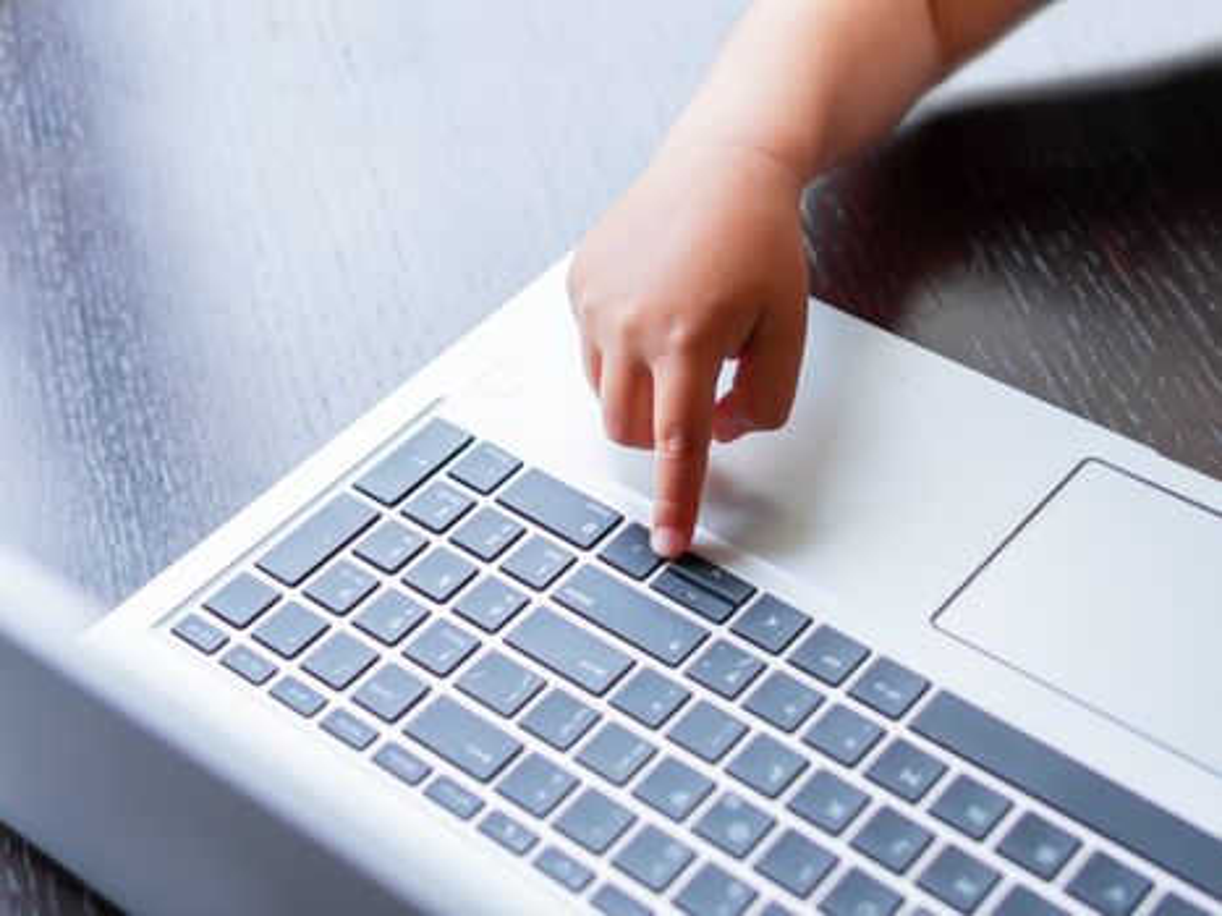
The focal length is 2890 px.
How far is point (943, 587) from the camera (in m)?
0.75
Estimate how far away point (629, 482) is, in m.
0.78
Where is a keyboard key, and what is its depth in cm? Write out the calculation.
Location: (629, 616)
Opposite edges: (566, 582), (694, 647)
Apparent size = sqrt((694 - 566)^2 + (647 - 582)^2) = 144 px
Physical size ≈ 3.7 cm
Distance = focal length * physical size / apparent size = 2890 * 3.7 / 144 = 74.3 cm
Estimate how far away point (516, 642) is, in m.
0.74
